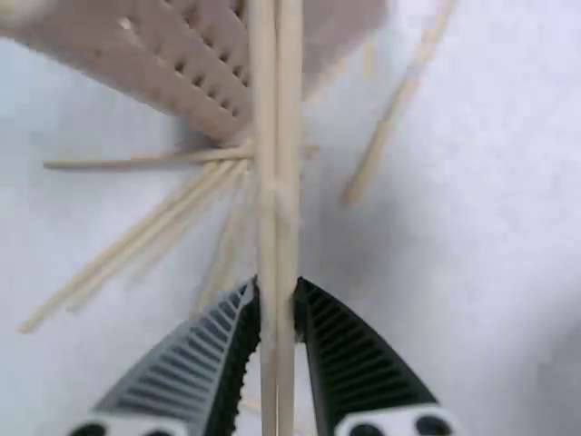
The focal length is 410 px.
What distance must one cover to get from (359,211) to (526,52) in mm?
115

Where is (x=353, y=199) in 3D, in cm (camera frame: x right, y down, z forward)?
(4.0, -0.7, 22.8)

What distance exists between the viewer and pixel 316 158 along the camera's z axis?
0.228m

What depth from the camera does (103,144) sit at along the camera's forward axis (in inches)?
9.60

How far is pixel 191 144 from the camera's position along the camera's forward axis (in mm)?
236

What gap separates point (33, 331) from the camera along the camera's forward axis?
266mm

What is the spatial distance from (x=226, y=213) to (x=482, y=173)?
0.140 meters

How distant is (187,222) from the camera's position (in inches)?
9.54

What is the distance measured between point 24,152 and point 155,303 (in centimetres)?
12.2

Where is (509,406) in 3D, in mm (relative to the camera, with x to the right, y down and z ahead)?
(125, 106, 225)

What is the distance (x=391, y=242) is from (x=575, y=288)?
0.097 m

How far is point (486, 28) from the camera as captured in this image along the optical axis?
0.686 ft

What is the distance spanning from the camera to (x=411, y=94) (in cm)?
21.7

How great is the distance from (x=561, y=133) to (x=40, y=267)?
30.7 cm

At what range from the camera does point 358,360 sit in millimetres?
99

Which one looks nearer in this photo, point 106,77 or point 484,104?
point 106,77

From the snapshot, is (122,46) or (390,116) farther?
(390,116)

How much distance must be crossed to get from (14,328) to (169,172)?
0.149 meters

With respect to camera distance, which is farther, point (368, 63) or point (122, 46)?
point (368, 63)

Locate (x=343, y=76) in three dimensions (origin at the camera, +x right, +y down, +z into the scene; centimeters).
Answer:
(3.3, -7.2, 22.1)

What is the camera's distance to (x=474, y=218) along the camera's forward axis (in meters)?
0.220
